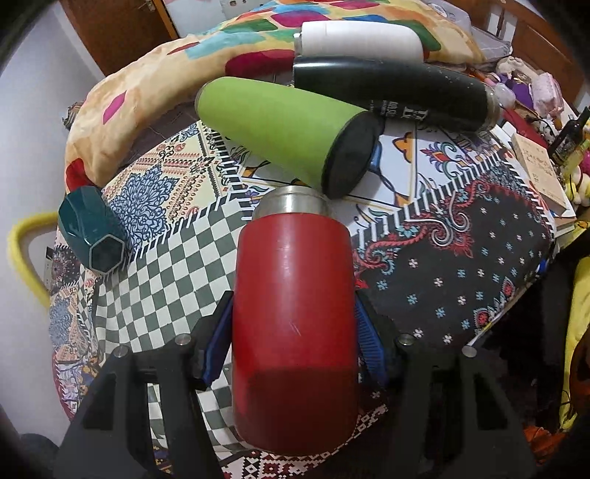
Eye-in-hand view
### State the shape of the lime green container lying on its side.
It is cylindrical.

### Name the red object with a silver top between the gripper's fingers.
It is a flask, or insulated bottle.

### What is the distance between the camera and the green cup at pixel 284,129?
~0.128 m

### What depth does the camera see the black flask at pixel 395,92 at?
~0.147 m

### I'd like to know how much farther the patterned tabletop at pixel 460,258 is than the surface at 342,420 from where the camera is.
~0.062 m

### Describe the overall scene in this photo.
A gripper is positioned around an object in front of a surface covered with mixed patterns, including checks, florals and paisley. Several other drink containers lie around it, with a colorful fabric bundled along the far side. Assorted clutter is visible at the right, and a pale wall is at the left.

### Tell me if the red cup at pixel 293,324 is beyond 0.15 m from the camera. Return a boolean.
false

